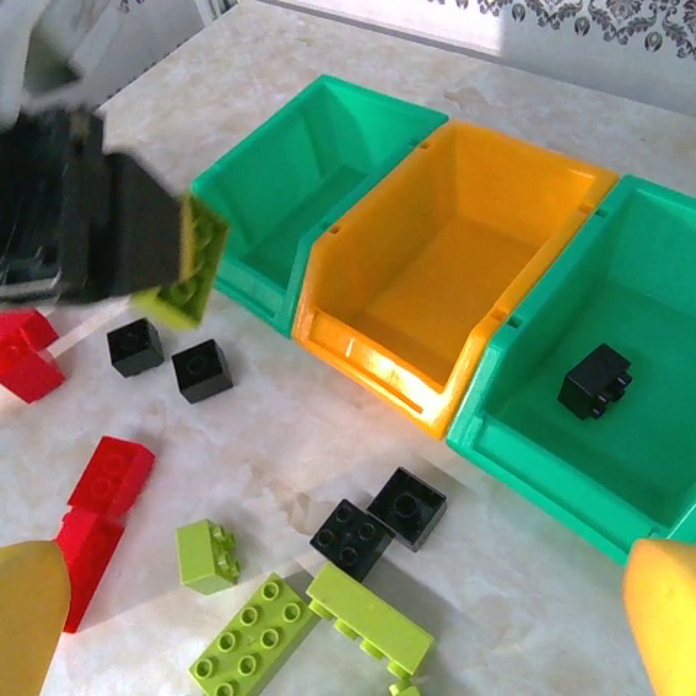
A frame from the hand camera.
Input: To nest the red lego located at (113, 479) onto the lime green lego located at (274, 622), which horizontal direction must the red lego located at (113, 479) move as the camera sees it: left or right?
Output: right
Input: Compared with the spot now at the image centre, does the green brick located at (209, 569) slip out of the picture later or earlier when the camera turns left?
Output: later
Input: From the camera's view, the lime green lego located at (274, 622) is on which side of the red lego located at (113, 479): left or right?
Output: right
